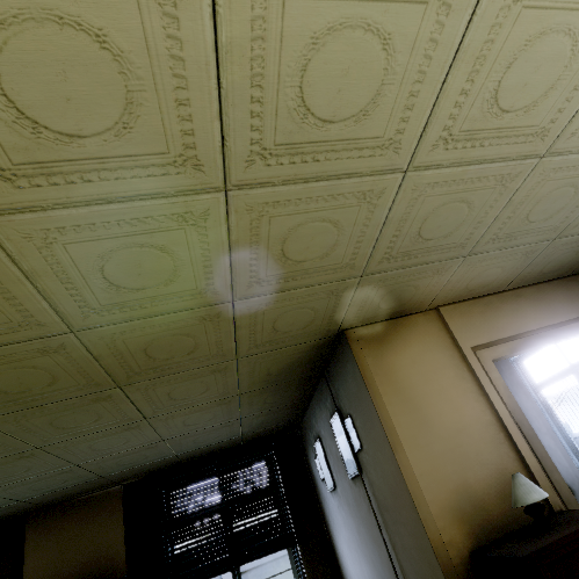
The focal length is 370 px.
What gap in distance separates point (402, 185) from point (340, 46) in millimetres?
912

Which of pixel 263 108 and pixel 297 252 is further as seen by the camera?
pixel 297 252

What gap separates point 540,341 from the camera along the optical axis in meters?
3.72

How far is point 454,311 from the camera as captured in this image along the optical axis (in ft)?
12.5

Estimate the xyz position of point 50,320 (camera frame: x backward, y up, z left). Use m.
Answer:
(-2.26, -0.19, 1.38)

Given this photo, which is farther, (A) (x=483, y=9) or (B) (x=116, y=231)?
(B) (x=116, y=231)

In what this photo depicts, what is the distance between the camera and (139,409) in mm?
3763

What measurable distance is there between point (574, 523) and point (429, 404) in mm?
1245

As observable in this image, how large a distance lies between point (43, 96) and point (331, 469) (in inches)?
201

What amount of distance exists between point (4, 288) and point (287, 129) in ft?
5.26

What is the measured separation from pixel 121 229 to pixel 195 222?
1.13ft

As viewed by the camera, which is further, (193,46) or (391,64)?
(391,64)

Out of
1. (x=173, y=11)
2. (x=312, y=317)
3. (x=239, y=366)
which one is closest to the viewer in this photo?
(x=173, y=11)

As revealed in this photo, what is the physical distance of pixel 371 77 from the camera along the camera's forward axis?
1.54 metres

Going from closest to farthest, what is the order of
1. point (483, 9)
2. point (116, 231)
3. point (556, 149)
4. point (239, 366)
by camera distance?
point (483, 9) → point (116, 231) → point (556, 149) → point (239, 366)

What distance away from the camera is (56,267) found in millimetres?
1933

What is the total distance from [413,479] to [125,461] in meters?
3.99

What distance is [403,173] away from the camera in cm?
206

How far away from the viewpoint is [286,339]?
342 centimetres

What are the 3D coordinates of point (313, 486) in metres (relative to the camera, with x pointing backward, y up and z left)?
(-6.37, -3.44, -0.44)

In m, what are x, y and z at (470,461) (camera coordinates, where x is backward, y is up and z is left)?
(-3.00, -1.45, -1.53)

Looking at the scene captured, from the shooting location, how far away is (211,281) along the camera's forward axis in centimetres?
238

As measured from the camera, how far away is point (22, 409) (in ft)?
10.0
